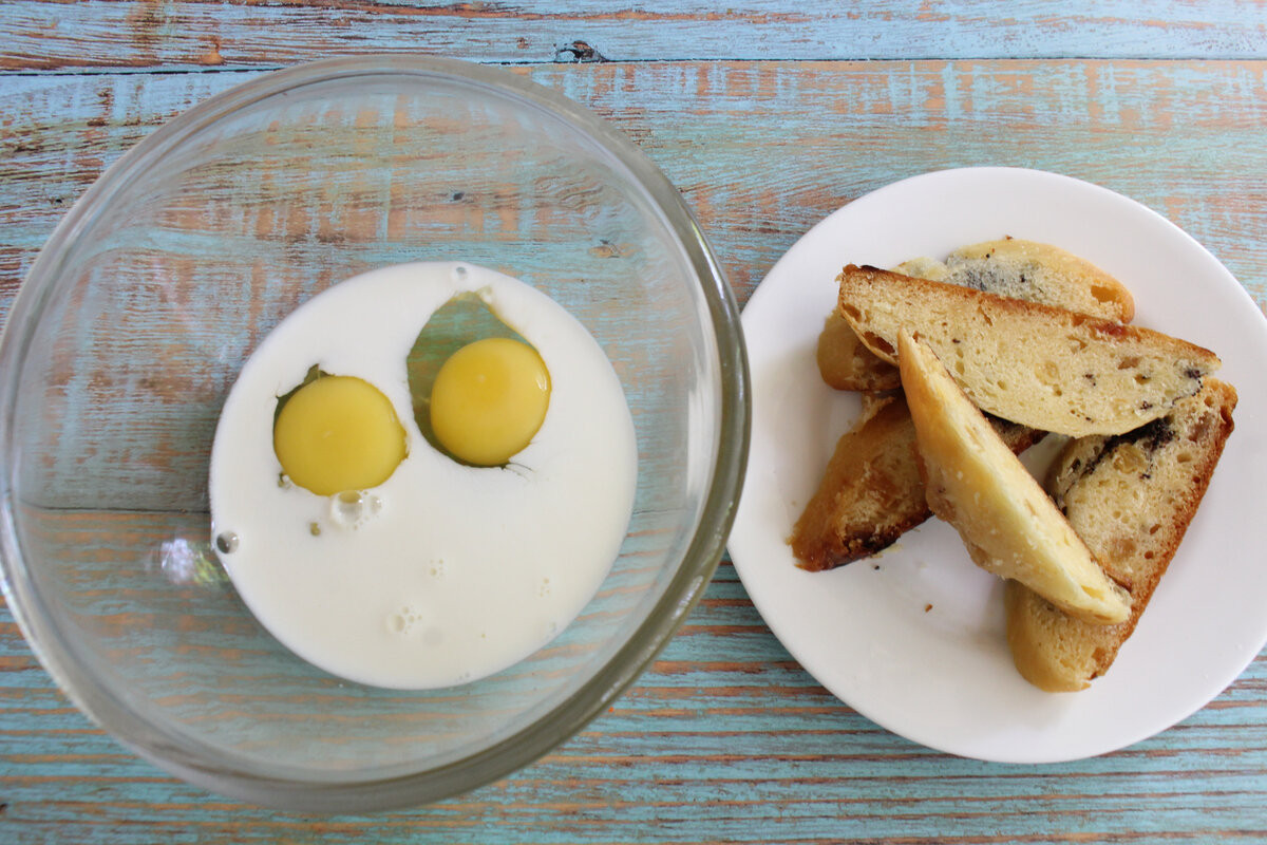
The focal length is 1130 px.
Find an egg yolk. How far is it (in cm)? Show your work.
Location: (338, 436)
Opposite edges: (272, 433), (403, 437)
Size in pixels = sqrt((403 - 272)^2 + (437 - 433)^2) = 131 px
Actual size ≈ 4.0 cm
Depth = focal length * actual size / size in pixels = 1130 * 4.0 / 131 = 34.5 cm
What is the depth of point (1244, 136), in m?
0.43
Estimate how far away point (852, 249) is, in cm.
39.8
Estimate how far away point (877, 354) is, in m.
0.38
